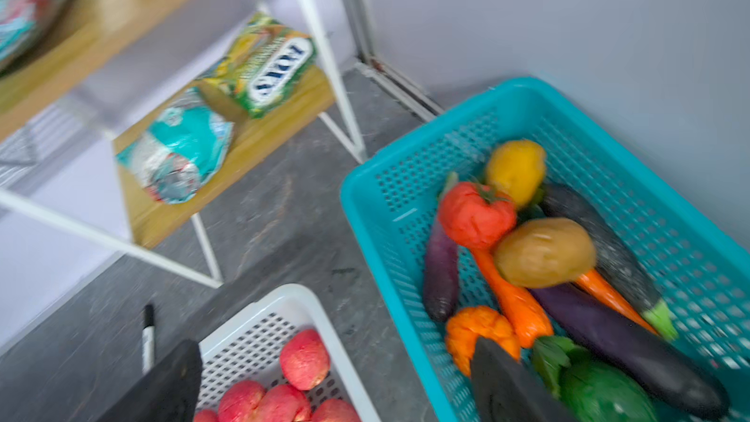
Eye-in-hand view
Which direction on screen, down or up, brings the potato located at (543, 258) to the teal basket located at (516, 99)?
up
Does shifting the gripper rightward move it toward the potato located at (543, 258)? Yes or no?
yes
If we want the gripper farther from the teal basket located at (516, 99), do we nudge it right or left?
left
